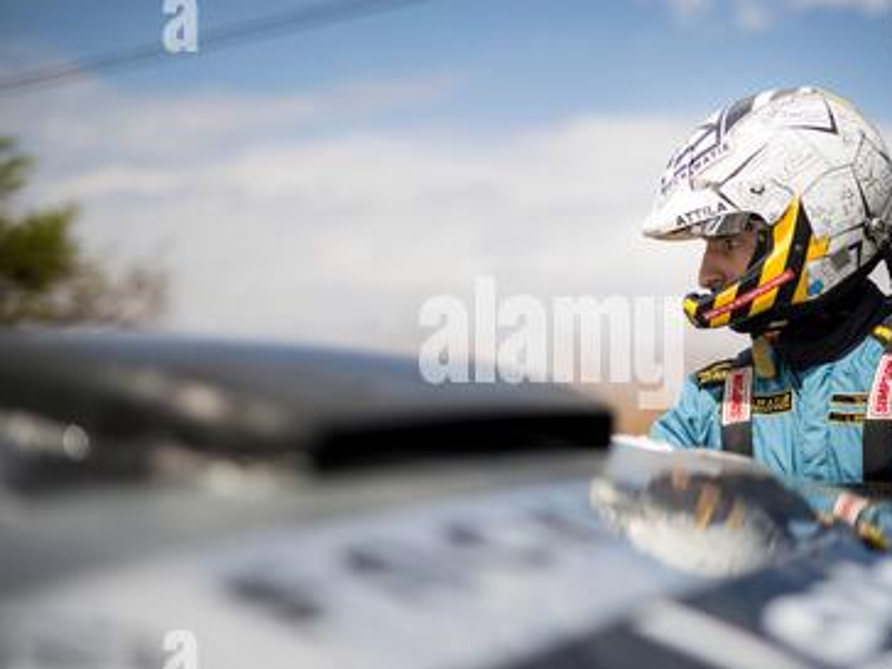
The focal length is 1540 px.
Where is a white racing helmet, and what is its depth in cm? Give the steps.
Location: (782, 199)
Edge pixels: (687, 314), (856, 111)
Apparent span = sqrt((856 - 687)^2 + (314 - 111)^2) = 264 px
True span: about 34.0 cm
Depth = focal length * true span / apparent span = 1540 * 34.0 / 264 = 198.3 cm
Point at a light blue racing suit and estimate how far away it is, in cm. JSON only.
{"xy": [836, 412], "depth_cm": 188.8}
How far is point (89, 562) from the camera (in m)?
0.962
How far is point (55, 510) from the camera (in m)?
0.987
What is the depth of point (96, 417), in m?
1.024
